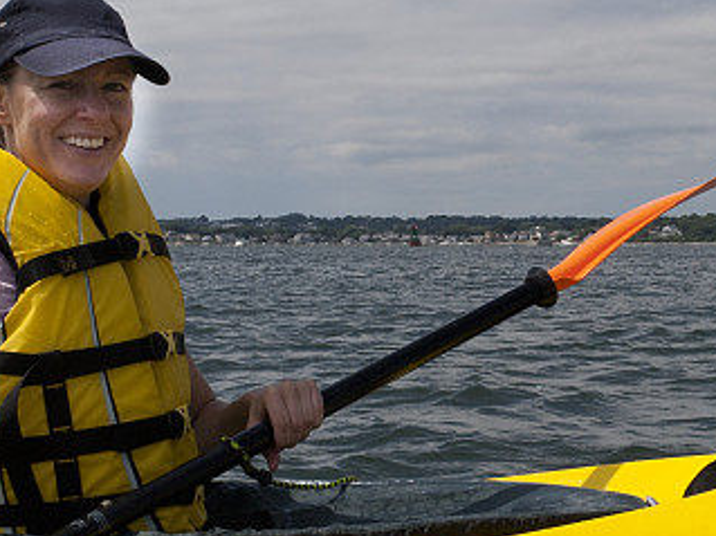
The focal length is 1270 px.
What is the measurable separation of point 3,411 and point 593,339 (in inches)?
415

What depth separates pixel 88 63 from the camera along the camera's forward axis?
251cm

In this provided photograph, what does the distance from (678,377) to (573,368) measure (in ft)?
2.89

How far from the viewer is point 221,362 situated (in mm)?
11234

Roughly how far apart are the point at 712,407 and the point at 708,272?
30.8 meters

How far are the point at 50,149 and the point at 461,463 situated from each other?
13.4ft

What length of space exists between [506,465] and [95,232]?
3.90 meters

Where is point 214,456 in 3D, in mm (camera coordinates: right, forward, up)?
(-312, 2835, -414)

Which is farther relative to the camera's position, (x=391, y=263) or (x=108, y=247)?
(x=391, y=263)

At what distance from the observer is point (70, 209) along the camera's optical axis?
2832 millimetres

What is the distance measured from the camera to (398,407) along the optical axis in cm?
820

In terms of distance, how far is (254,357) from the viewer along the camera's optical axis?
11.7m

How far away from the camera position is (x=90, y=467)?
285 centimetres

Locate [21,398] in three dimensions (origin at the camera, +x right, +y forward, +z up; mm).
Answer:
(-692, 2714, -270)

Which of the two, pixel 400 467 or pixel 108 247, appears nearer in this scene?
pixel 108 247

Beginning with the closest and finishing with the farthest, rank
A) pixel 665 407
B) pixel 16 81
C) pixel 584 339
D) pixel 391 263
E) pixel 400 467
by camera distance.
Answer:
pixel 16 81 < pixel 400 467 < pixel 665 407 < pixel 584 339 < pixel 391 263

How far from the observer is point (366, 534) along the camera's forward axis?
9.98 ft

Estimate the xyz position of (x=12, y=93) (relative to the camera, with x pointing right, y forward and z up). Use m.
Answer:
(-0.72, 2.76, 0.37)

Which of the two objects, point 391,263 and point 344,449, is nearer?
point 344,449

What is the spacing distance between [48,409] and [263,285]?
2645 cm

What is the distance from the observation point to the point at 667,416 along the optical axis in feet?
25.6

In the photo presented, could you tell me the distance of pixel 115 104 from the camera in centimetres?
275

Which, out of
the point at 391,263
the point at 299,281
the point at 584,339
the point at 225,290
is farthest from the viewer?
the point at 391,263
